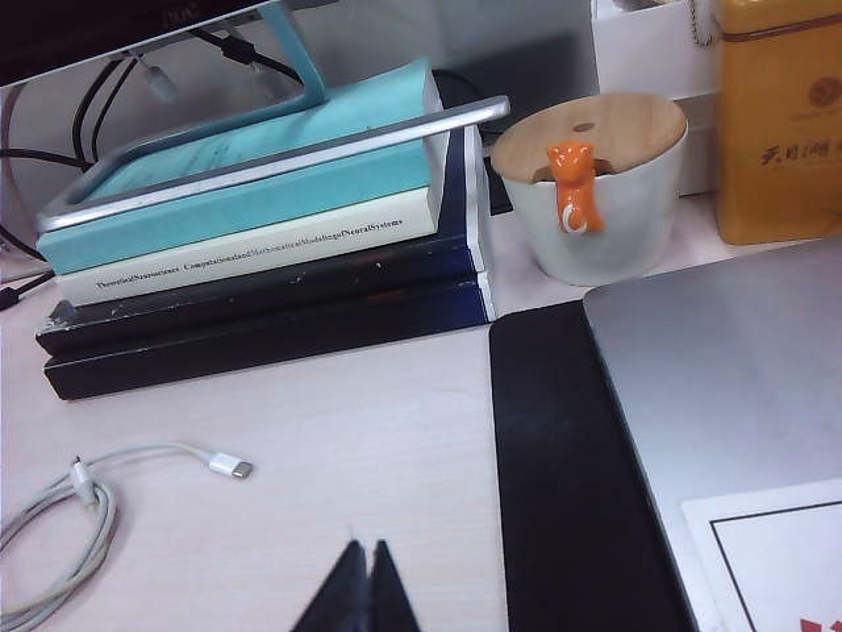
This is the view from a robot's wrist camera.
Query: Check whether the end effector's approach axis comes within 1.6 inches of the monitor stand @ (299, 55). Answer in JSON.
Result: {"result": false}
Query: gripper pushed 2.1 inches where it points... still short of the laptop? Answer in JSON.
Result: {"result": true}
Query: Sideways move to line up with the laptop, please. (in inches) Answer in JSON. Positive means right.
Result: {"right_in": 5.0}
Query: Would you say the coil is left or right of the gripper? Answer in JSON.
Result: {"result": "left"}
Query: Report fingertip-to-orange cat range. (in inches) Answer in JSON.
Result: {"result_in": 9.2}
